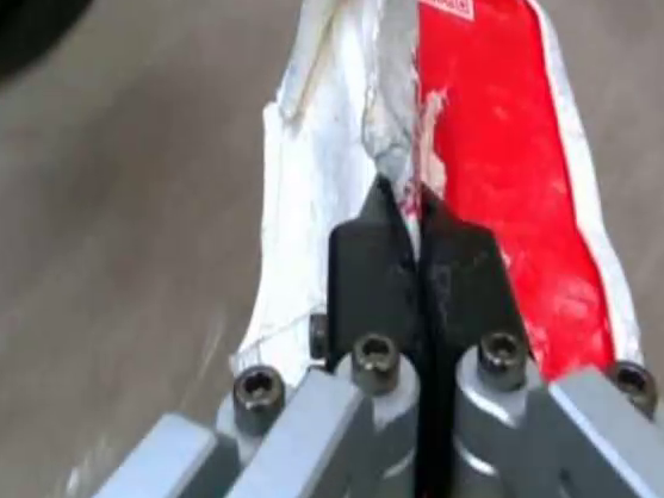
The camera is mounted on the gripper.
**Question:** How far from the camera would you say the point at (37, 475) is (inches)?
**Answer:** 14.7 in

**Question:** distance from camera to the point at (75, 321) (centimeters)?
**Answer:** 43.7 cm

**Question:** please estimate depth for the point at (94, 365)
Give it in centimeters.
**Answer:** 41.2 cm

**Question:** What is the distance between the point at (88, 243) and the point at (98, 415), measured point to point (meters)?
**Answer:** 0.130 m

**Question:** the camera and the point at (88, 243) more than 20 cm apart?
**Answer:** yes

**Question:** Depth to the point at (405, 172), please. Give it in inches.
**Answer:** 5.0 in

